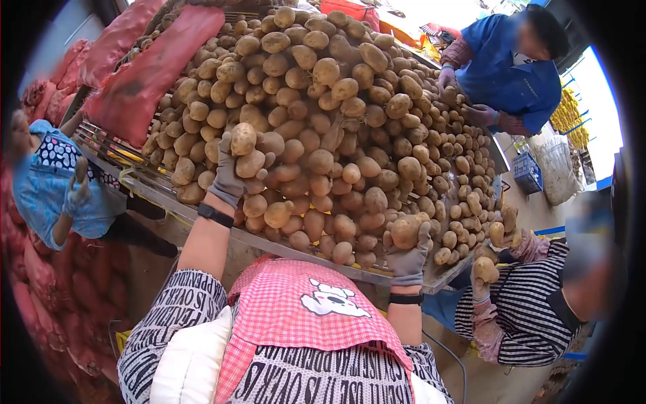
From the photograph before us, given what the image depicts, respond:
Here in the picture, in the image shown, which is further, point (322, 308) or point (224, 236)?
point (224, 236)

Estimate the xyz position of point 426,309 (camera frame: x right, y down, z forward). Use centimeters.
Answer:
(55.8, 54.0, 80.7)

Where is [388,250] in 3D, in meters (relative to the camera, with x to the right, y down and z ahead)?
(0.167, 0.112, 0.431)

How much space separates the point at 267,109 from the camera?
49.1 cm

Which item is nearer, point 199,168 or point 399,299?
point 399,299

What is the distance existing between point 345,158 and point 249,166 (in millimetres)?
256

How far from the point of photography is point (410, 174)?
1.595 ft

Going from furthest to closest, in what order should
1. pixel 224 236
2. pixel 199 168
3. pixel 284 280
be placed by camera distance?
pixel 199 168 → pixel 224 236 → pixel 284 280

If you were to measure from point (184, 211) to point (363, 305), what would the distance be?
1.446ft

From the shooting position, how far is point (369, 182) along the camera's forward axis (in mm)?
515

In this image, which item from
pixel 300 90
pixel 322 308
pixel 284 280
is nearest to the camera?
pixel 322 308

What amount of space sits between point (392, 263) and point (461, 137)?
64.5 cm

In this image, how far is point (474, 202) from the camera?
0.575 meters

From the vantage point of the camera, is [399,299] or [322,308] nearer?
[322,308]

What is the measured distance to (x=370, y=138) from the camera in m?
0.535

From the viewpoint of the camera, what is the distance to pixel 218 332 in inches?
6.33

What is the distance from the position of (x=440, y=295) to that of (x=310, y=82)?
950 mm

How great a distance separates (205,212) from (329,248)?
30.7 cm

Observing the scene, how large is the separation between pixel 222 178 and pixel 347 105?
309mm

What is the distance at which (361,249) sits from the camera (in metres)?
0.517

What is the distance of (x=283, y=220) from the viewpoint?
1.552ft

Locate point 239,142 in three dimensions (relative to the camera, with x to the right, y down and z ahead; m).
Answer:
(-0.128, -0.099, 0.329)

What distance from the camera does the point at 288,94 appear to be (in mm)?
437
